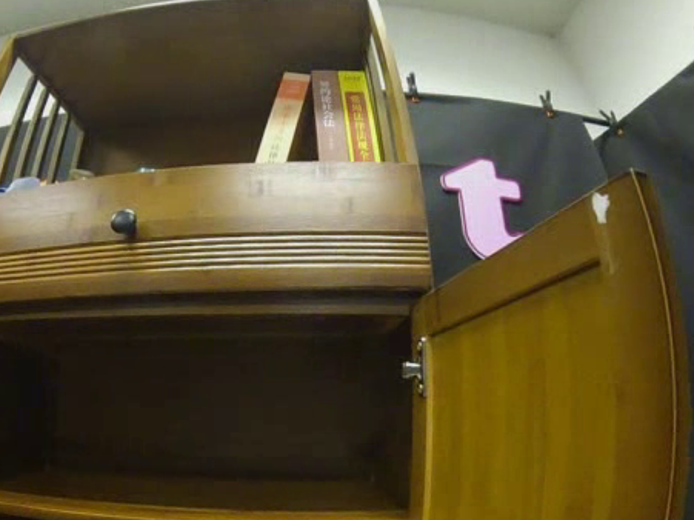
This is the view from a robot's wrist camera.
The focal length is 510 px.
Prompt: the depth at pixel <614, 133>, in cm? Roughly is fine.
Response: 126

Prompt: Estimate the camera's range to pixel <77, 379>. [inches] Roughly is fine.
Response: 28

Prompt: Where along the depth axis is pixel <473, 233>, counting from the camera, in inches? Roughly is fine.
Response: 41

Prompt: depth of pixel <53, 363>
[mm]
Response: 713

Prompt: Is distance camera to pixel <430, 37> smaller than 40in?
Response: no

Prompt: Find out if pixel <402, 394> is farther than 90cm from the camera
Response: no

